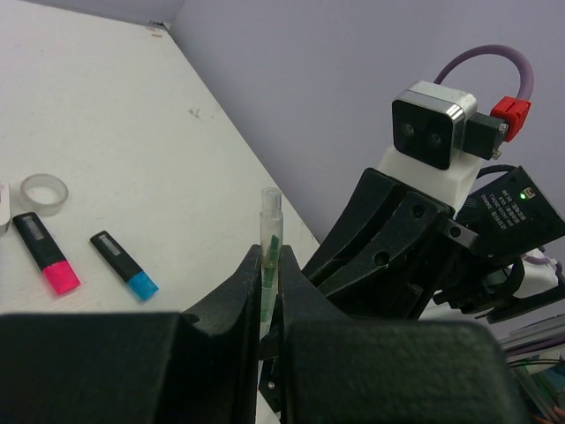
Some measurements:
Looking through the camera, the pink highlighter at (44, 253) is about 0.380 m away.
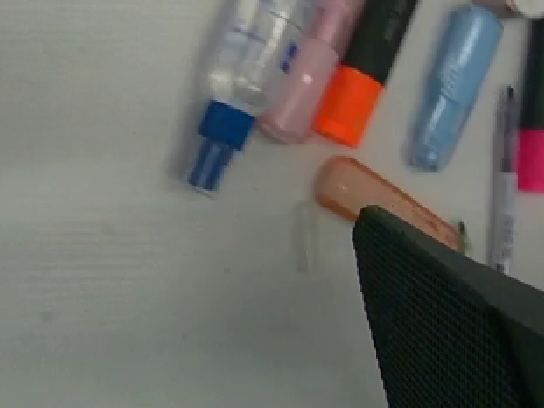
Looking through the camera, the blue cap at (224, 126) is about 0.292 m away.
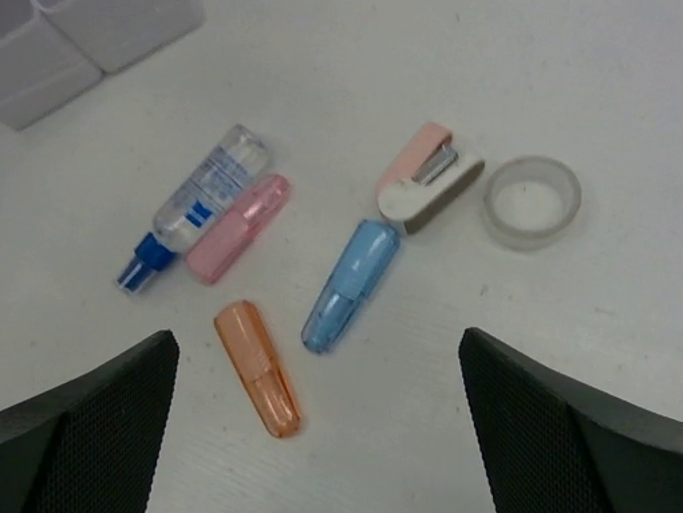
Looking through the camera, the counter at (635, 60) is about 0.320 m away.
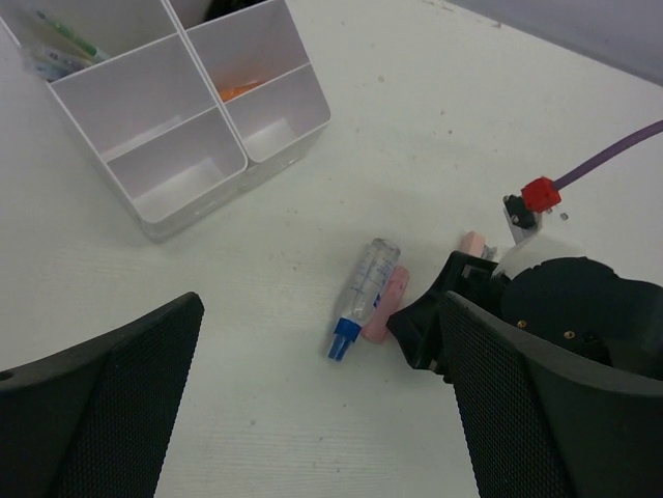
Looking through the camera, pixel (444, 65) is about 0.532 m away.
